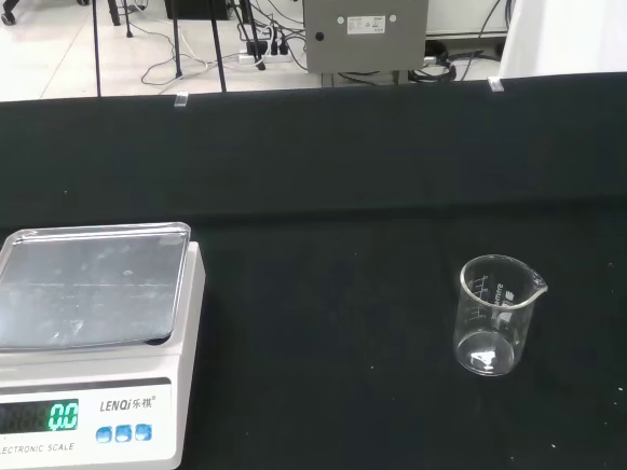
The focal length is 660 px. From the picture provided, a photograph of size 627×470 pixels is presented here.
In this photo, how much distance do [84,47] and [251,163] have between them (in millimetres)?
1869

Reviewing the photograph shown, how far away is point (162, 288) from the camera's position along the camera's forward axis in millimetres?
606

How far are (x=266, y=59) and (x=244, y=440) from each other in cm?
197.6

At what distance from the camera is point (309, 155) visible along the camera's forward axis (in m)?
0.899

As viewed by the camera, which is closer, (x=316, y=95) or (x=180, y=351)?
(x=180, y=351)

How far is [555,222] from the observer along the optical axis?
0.779m

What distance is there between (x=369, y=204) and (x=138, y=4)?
229.4 centimetres

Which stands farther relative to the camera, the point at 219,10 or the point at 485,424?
the point at 219,10

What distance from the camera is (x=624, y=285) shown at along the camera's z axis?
2.285ft

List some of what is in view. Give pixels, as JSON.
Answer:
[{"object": "beaker", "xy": [495, 315]}]

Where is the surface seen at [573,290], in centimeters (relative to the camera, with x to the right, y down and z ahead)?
(27.3, 5.8, 69.1)

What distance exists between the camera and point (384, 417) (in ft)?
1.900

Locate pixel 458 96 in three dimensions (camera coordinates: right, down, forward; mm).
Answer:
(222, -214, 1016)

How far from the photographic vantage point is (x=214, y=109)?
1004mm

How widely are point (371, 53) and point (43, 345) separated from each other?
155.2 centimetres

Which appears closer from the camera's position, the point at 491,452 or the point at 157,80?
the point at 491,452

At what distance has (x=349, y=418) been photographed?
0.579 metres

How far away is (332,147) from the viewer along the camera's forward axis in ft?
2.999
